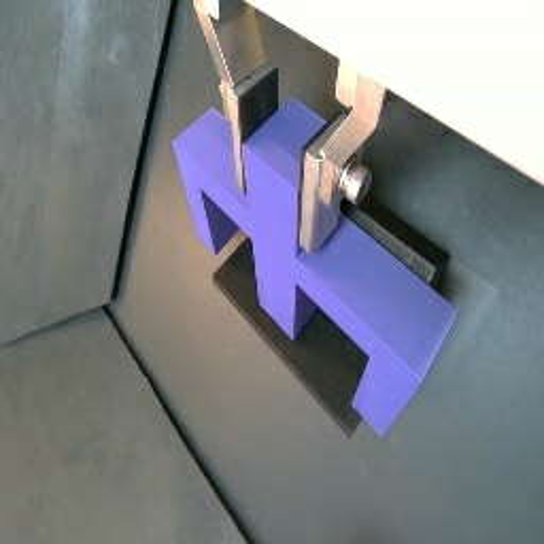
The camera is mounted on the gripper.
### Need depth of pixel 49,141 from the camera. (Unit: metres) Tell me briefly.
0.309 m from the camera.

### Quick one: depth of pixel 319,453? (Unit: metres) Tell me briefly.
Roughly 0.236 m from the viewpoint.

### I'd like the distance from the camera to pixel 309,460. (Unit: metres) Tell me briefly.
Approximately 0.242 m.

